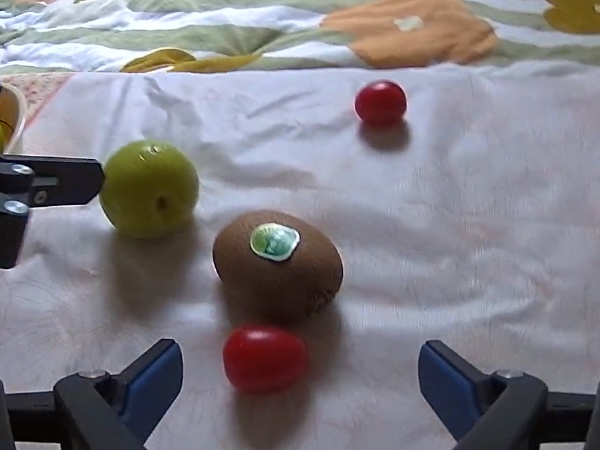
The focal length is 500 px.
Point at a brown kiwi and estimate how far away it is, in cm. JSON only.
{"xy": [278, 275], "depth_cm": 20.9}
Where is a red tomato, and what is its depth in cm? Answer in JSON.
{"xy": [265, 358], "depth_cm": 19.7}
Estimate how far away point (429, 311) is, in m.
0.225
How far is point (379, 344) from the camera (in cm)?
21.7
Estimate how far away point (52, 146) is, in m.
0.332
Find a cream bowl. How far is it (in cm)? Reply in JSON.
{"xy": [18, 114], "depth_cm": 31.7}
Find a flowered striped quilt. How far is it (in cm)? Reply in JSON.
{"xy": [265, 14], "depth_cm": 81.6}
